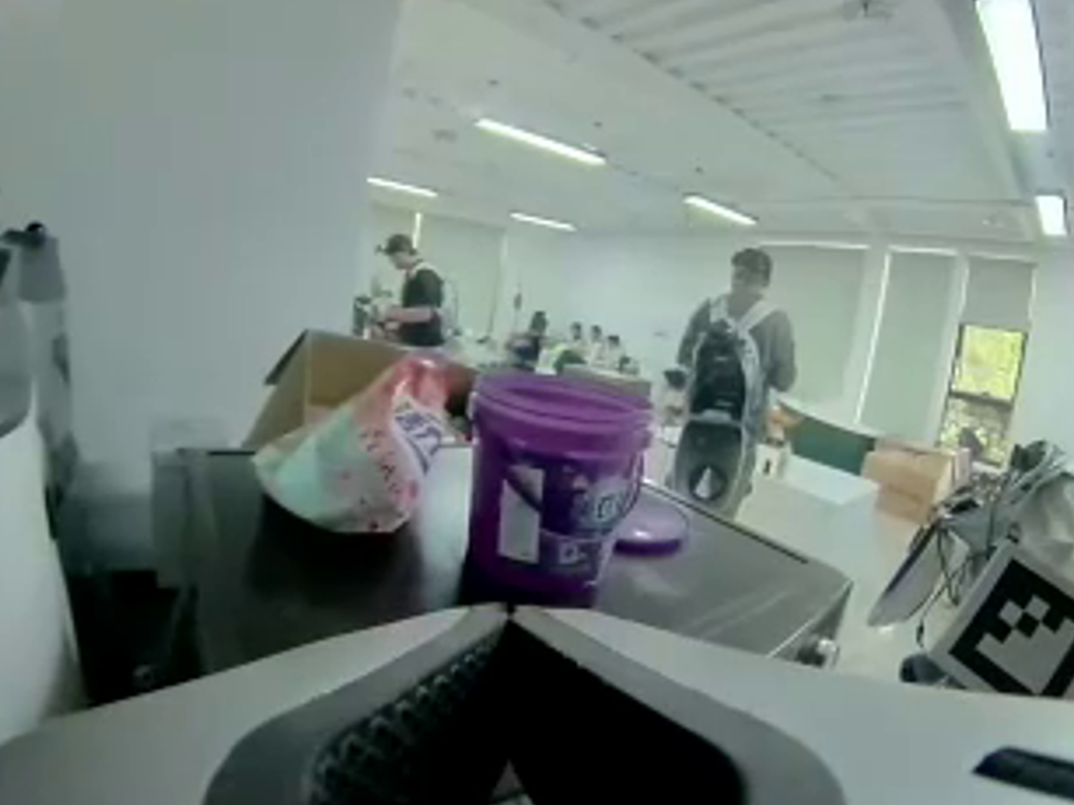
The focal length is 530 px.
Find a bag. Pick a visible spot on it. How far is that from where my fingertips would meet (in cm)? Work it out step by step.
Where the fingertips would meet: at (539, 590), depth ≈ 11.0 cm
Bag: at (355, 467), depth ≈ 47.1 cm
Ahead = object depth − fingertip depth = 47.1 − 11.0 = 36.1 cm
Right of the fingertips ≈ -14.4 cm
Down from the fingertips ≈ 5.7 cm
Total distance = √(ahead² + right² + down²) = √(36.1² + (-14.4)² + 5.7²) = 39.3 cm
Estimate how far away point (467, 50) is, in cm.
296.9
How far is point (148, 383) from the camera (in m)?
1.312
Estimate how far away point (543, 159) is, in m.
4.765
